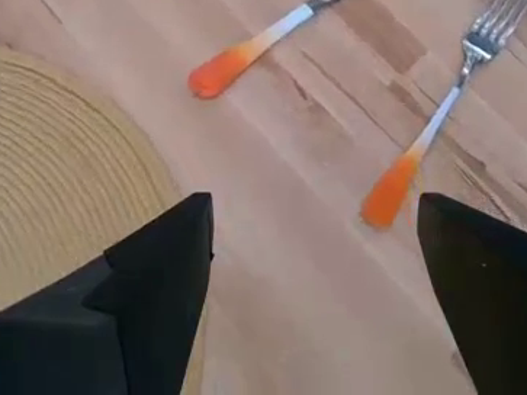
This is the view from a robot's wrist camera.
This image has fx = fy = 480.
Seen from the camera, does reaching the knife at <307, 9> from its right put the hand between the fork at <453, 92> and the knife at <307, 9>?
Yes
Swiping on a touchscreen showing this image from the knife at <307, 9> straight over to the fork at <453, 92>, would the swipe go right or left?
Right
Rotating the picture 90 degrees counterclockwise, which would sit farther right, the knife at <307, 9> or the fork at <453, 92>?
The fork
